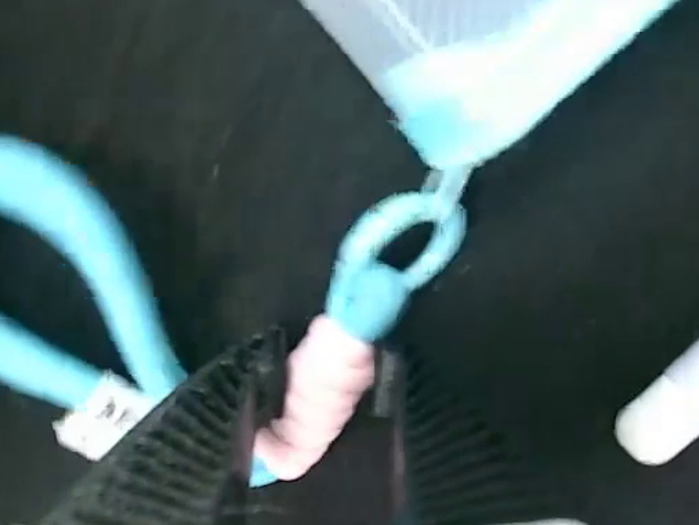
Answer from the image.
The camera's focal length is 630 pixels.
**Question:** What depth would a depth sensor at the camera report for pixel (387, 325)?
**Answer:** That's 12.0 cm.

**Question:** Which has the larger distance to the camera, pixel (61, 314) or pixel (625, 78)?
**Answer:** Pixel (61, 314) is deeper.

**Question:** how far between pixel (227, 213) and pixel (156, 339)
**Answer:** Around 2.9 cm.

